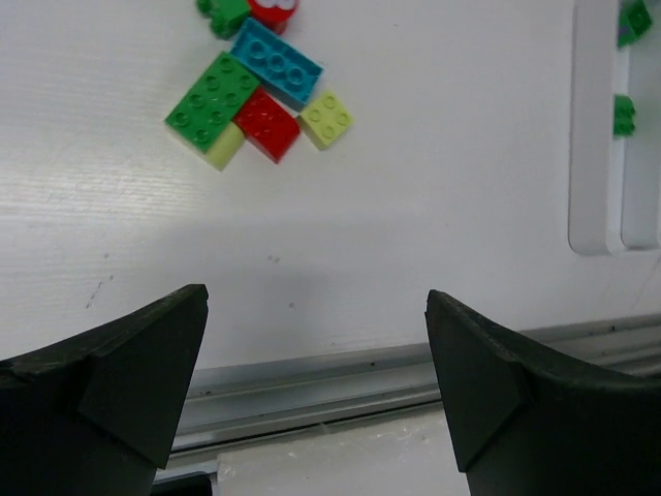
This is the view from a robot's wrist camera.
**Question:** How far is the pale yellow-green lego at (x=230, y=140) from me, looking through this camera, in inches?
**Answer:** I'd estimate 11.4 in.

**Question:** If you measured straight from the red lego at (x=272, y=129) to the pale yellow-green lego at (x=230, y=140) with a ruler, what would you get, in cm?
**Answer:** They're about 3.1 cm apart.

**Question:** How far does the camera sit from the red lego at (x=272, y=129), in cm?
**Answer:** I'd say 29.4 cm.

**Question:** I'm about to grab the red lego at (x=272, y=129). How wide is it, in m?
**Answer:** Something like 0.043 m.

